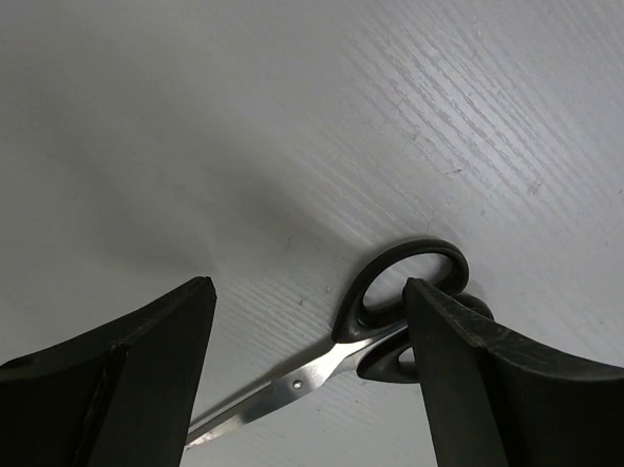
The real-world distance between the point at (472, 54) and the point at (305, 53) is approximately 59 mm.
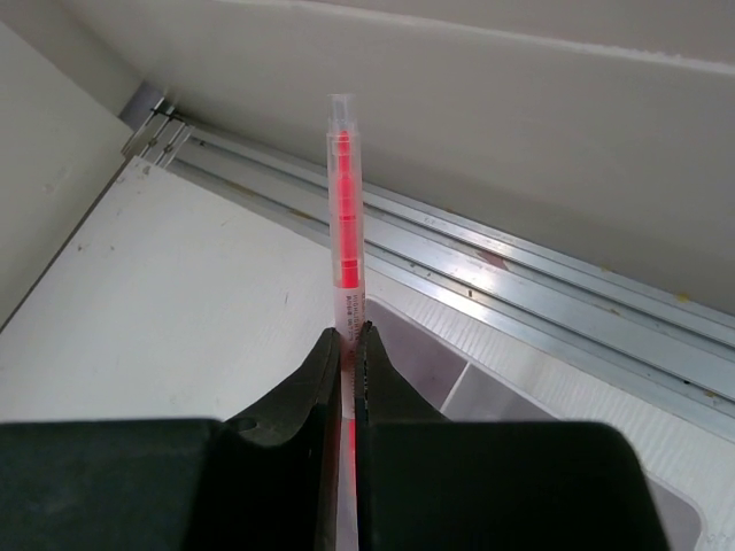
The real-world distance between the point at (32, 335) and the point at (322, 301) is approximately 298 mm.
